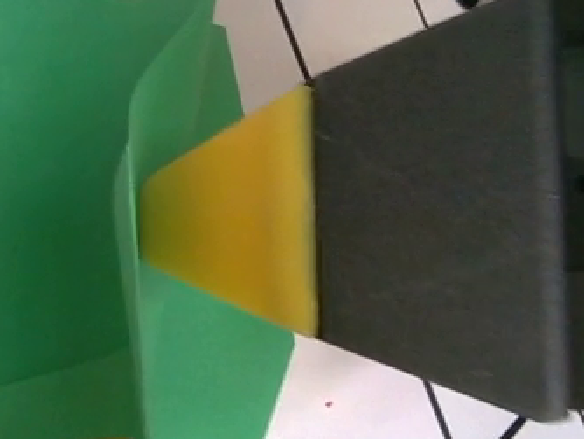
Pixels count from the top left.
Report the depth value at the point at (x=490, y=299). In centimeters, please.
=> 9.2 centimeters
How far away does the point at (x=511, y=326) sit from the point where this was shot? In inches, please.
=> 3.6 inches
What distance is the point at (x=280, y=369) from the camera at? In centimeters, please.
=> 18.4 centimeters
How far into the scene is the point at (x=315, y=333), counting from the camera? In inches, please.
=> 3.9 inches
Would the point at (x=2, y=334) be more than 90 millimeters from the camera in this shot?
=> yep
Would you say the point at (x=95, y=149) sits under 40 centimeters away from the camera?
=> yep
